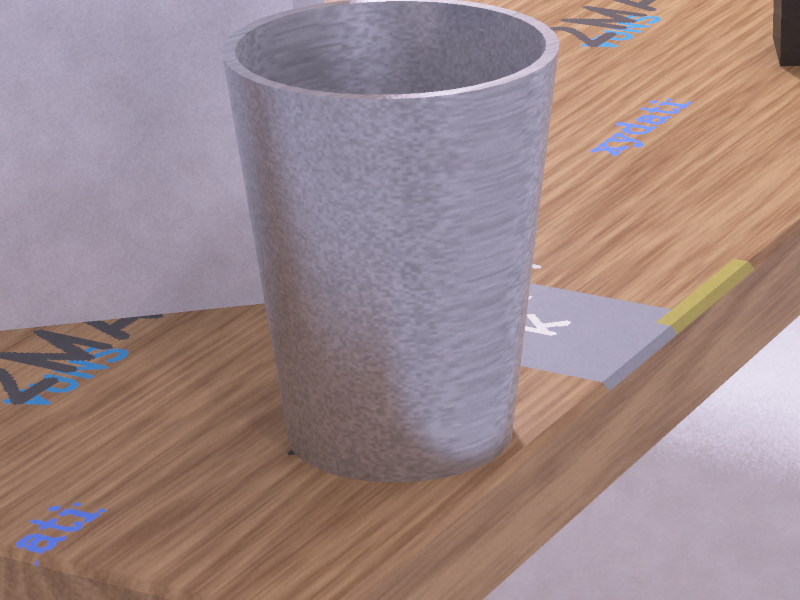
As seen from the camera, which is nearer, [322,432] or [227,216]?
[322,432]

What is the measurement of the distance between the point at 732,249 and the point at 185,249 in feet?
0.498

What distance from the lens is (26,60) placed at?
2.466 feet

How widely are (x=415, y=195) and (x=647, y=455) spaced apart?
6.764 ft

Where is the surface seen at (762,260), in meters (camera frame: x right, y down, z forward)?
(0.099, -0.011, 0.815)

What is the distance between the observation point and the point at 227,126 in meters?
0.770

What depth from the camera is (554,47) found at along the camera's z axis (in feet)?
2.204

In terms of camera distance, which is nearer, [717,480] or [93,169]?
[93,169]

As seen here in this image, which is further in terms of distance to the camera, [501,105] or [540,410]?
[540,410]

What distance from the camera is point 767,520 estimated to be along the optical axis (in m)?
2.570

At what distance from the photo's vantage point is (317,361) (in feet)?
2.228

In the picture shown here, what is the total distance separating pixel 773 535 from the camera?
100.13 inches

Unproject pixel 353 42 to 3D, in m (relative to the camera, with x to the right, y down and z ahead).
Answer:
(-0.011, -0.061, 0.710)

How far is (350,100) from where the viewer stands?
642 mm

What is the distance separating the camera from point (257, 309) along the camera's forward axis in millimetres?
786

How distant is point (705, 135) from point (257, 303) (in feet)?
0.597

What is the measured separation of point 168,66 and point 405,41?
0.078 metres

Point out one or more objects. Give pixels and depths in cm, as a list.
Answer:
- cup (394, 222): 65.5 cm
